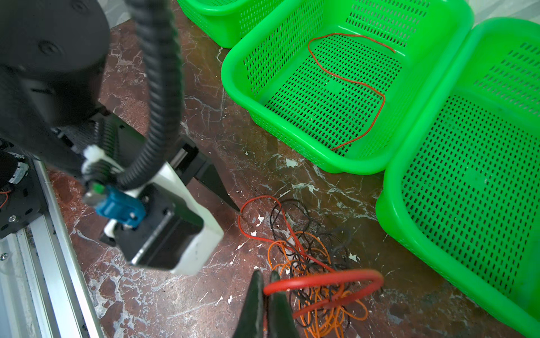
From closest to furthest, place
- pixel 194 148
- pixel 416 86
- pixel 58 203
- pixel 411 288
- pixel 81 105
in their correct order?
pixel 81 105, pixel 194 148, pixel 411 288, pixel 416 86, pixel 58 203

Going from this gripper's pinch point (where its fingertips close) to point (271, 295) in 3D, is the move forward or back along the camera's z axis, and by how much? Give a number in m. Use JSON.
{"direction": "back", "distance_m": 0.019}

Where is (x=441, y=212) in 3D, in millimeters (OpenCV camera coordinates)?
(255, 56, 271)

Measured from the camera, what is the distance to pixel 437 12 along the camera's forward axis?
326 millimetres

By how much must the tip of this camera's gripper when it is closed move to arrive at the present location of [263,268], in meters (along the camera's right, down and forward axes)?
(0.001, 0.077, 0.169)

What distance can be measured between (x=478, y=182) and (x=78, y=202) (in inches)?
24.65

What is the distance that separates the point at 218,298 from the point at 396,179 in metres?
0.253

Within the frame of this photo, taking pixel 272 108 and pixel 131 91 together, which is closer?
pixel 272 108

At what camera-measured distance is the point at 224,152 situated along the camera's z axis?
0.333 meters

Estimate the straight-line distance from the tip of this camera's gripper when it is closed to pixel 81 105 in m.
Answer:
0.136

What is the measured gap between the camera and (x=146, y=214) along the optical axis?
0.308 feet

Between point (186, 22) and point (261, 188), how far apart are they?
44.3 cm

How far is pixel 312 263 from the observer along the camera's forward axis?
26.3 centimetres

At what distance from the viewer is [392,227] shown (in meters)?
0.232

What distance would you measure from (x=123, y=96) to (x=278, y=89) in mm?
316

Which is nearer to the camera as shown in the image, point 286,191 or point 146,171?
point 146,171

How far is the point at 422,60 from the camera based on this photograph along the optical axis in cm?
34.5

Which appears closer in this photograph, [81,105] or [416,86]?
[81,105]

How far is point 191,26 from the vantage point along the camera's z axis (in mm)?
464

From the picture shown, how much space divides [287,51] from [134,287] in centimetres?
44.4

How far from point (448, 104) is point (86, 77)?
0.487 metres

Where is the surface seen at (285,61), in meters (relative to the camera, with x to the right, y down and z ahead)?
(0.045, -0.202, 0.378)

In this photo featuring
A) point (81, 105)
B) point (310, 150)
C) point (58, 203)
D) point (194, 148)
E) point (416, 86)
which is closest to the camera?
point (81, 105)

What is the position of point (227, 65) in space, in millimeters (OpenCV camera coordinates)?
(-51, -142, 275)

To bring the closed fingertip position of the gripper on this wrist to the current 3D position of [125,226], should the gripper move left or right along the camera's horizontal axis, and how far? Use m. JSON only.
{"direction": "left", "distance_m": 0.069}

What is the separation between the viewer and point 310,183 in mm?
306

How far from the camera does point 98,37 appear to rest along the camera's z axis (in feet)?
0.312
